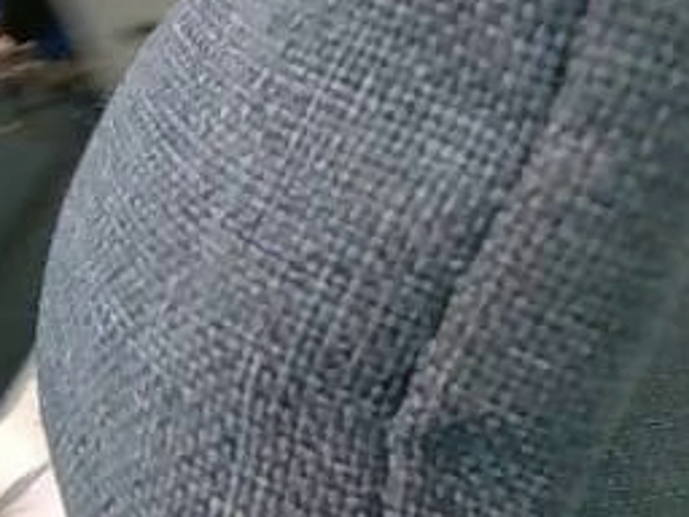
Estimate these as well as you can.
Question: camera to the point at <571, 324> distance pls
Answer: around 6.4 cm

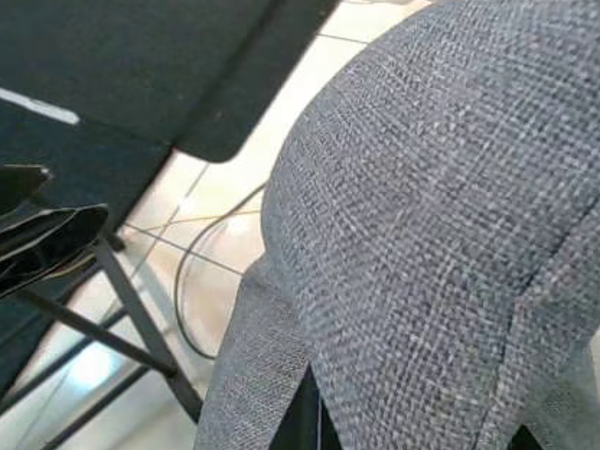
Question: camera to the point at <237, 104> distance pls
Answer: around 113.7 cm

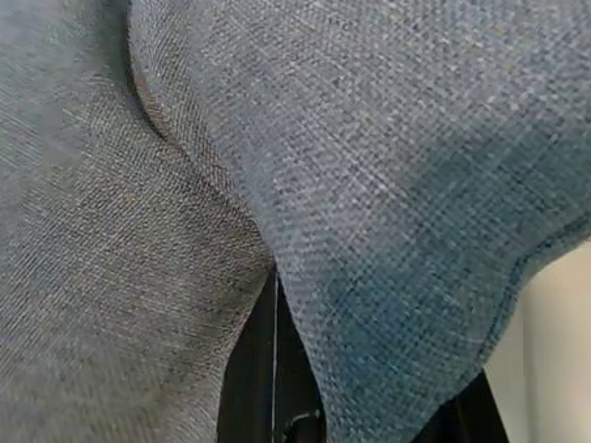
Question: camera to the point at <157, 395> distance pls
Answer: around 9.8 cm

